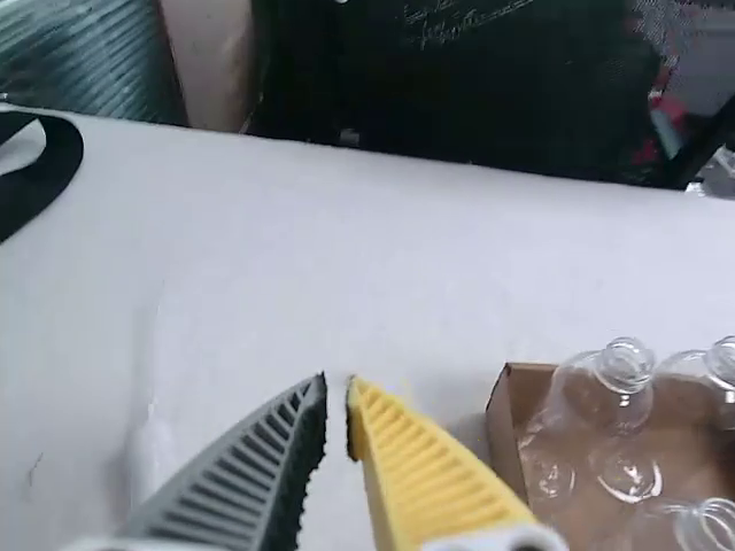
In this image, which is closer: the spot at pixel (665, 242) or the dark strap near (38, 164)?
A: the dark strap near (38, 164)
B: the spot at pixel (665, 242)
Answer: B: the spot at pixel (665, 242)
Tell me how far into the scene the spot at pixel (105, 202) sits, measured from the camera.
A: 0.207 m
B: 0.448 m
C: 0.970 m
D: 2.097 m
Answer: B: 0.448 m
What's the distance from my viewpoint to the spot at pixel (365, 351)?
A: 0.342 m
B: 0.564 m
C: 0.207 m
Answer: A: 0.342 m
